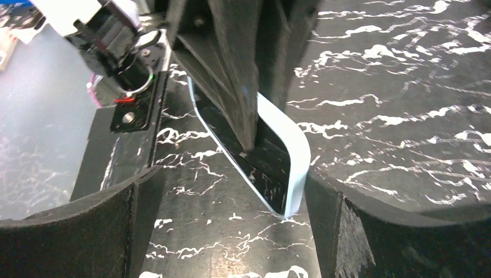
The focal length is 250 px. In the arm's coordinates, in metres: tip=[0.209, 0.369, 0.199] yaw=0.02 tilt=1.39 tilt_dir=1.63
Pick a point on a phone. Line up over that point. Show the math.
Phone: pixel (271, 167)
Going straight down, the gripper lands at: (267, 228)
Offset right in the image ≈ 0.023 m
Offset up in the image ≈ 0.001 m
Image right, in the arm's axes = (cos(yaw), sin(yaw)) = (cos(0.02), sin(0.02)) = (1.000, 0.020)
Image up, in the arm's axes = (-sin(yaw), cos(yaw)) = (-0.020, 1.000)
Move = offset right × image right + offset up × image up = 0.023 × (1.000, 0.020) + 0.001 × (-0.020, 1.000) = (0.023, 0.001) m
New position = tip + move = (0.209, 0.369) + (0.023, 0.001) = (0.232, 0.370) m
Distance to move = √(0.023² + 0.001²) = 0.023 m
Already lined up (within 0.02 m)? 0.023 ≥ 0.02, so no
